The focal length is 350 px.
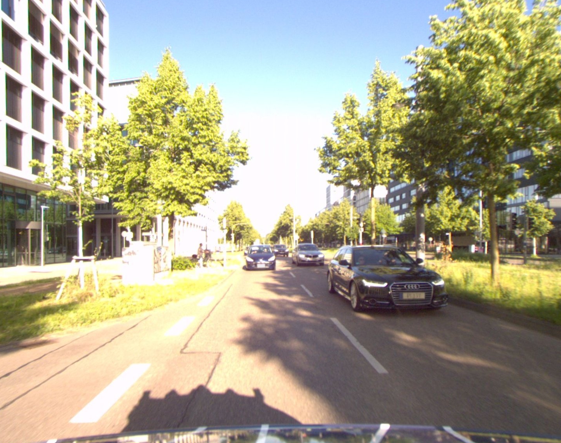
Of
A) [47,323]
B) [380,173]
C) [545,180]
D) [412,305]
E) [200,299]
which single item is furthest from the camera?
[545,180]

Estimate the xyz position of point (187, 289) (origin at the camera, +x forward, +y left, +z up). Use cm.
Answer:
(1190, 321, -235)

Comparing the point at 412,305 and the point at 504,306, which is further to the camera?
the point at 412,305

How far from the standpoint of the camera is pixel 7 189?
26319 mm

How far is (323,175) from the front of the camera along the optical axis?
809 inches

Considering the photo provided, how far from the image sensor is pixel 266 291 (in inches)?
468

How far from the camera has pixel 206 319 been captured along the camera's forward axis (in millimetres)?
7794

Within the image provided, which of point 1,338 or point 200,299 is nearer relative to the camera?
point 1,338

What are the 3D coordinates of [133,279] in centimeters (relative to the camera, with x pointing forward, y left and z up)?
(1362, 584, -231)

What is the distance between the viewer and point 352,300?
26.9 ft

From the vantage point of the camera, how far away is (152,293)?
11.1 metres

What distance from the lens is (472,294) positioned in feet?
28.3

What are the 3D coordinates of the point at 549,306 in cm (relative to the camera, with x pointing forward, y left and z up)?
(721, -533, -171)

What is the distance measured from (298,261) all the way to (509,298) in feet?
55.4

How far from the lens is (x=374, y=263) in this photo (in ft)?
33.9

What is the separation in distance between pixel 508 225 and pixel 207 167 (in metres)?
19.6

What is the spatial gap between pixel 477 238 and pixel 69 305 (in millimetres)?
49790

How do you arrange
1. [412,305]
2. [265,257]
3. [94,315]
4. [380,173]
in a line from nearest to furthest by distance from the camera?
[94,315], [412,305], [380,173], [265,257]

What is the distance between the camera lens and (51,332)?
649 cm

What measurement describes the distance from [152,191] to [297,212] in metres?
58.7

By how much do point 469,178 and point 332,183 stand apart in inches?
422

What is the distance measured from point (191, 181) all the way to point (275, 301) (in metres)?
8.64

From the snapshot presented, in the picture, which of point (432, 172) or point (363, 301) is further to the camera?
point (432, 172)
